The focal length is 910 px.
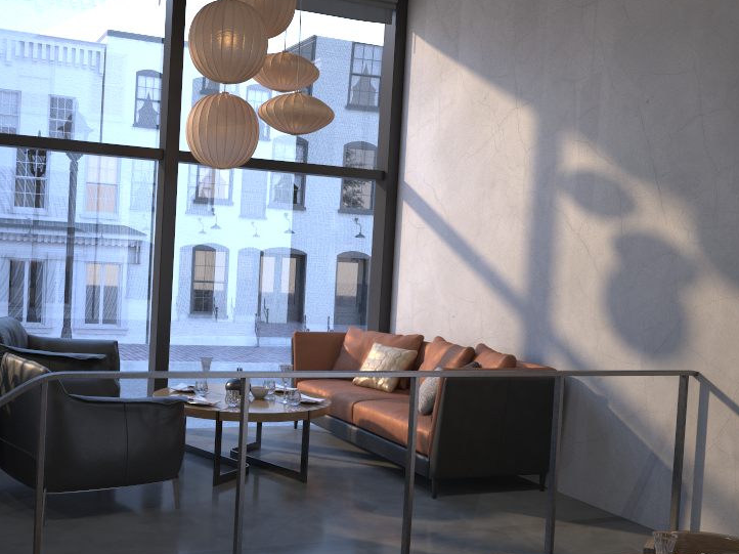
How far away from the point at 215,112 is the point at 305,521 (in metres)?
2.54

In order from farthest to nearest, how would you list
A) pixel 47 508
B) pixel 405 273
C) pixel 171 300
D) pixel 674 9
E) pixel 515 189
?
pixel 405 273, pixel 171 300, pixel 515 189, pixel 674 9, pixel 47 508

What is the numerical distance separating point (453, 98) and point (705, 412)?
3065 millimetres

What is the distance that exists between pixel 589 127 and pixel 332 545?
111 inches

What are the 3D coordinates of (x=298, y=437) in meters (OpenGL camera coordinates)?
(-0.52, -1.17, -6.55)

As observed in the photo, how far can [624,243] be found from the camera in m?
5.07

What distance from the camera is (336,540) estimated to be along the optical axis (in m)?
4.23

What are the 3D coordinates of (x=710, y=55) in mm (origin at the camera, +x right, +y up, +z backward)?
(1677, 1089, -4608)

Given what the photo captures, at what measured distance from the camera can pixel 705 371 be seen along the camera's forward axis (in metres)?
4.55

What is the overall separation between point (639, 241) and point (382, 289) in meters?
2.72

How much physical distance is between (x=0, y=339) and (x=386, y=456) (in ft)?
7.97

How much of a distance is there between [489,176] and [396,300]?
1498mm

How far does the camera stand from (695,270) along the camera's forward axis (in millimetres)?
4632

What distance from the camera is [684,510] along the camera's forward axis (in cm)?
463

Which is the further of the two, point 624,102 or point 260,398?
point 260,398

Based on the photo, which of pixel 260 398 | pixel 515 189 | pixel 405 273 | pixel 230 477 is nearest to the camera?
pixel 230 477

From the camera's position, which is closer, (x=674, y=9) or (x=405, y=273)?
(x=674, y=9)

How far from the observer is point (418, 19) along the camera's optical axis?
7171 millimetres

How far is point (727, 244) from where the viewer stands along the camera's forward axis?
4.47 meters

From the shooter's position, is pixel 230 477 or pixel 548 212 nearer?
pixel 230 477

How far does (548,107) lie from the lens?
5.71 m

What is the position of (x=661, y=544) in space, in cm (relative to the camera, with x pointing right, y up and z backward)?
(98, -90, -311)

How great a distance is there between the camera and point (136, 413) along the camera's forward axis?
171 inches
